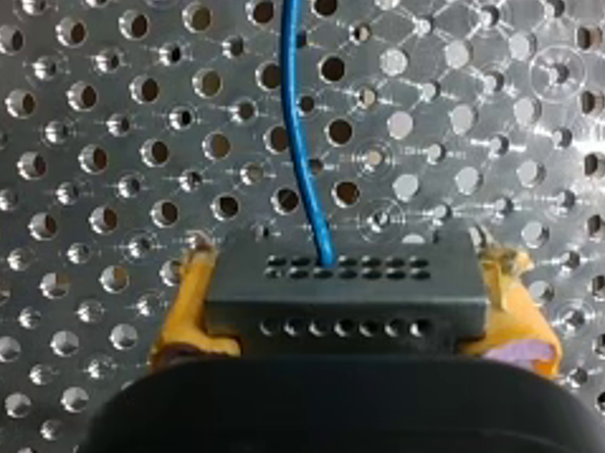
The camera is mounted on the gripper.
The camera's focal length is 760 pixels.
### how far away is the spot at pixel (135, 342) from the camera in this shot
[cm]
26.1 cm

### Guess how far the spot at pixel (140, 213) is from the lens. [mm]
253 mm

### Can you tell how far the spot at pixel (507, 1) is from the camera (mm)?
234 mm

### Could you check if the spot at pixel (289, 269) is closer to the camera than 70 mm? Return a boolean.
false

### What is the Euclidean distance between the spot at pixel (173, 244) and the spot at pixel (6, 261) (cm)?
5.6 cm

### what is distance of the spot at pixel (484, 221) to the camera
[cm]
24.6 cm

